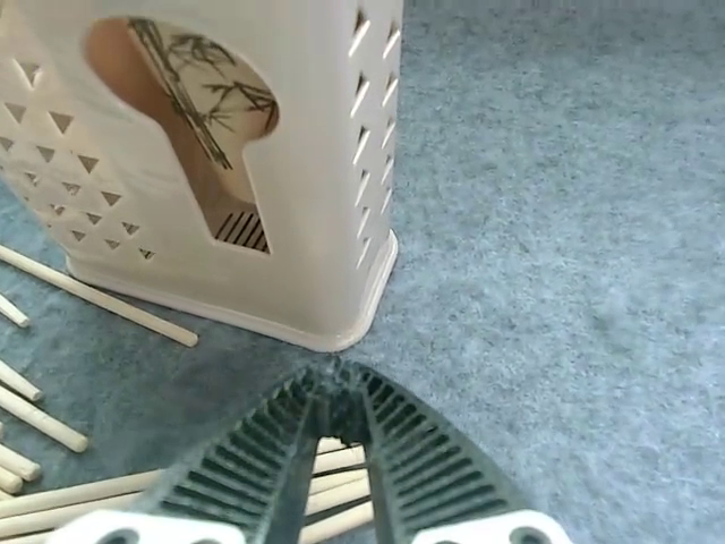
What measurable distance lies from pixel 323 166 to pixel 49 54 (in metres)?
0.069

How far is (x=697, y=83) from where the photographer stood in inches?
12.38

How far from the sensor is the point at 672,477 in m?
0.176

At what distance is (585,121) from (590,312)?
13.0cm

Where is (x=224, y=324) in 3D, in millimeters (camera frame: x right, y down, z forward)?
(-63, 22, 214)

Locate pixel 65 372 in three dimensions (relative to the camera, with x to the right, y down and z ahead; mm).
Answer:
(-122, 39, 201)

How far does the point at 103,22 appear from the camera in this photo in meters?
0.111

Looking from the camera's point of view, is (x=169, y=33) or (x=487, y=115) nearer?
(x=169, y=33)

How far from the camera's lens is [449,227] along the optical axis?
24.5 centimetres

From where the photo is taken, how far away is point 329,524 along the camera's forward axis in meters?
0.164

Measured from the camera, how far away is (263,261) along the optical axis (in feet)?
0.554

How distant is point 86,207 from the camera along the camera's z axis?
6.99 inches

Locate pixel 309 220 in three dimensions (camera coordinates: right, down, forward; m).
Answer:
(-0.019, -0.015, 0.146)

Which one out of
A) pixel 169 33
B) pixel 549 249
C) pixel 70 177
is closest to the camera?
pixel 169 33

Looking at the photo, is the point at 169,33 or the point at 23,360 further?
the point at 23,360

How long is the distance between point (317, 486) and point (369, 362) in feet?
0.167

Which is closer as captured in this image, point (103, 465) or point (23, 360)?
point (103, 465)

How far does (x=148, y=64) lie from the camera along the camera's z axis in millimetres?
122

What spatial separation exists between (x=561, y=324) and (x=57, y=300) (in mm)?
215

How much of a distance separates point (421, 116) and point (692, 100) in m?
0.162

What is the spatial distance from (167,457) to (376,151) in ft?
0.423

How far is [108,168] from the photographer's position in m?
0.153

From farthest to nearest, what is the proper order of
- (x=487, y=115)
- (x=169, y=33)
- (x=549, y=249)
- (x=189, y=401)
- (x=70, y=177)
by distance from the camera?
1. (x=487, y=115)
2. (x=549, y=249)
3. (x=189, y=401)
4. (x=70, y=177)
5. (x=169, y=33)
